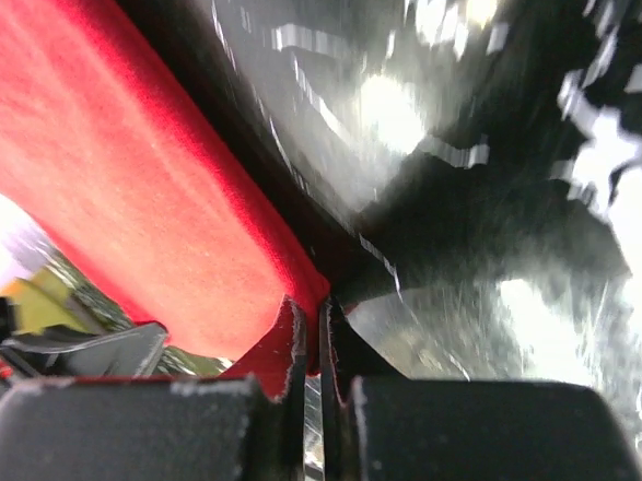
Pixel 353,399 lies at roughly 0.04 metres from the camera.
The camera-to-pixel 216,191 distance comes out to 0.12 metres.
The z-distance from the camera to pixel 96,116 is 0.12 metres.
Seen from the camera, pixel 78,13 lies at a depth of 0.10 metres.
